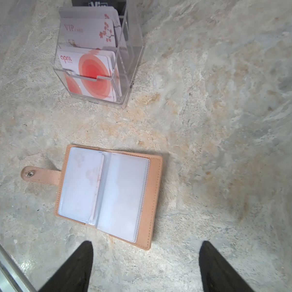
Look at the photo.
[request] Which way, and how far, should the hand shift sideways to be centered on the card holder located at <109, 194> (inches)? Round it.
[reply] 2 in left
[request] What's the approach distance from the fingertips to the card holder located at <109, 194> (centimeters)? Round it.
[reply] 11 cm
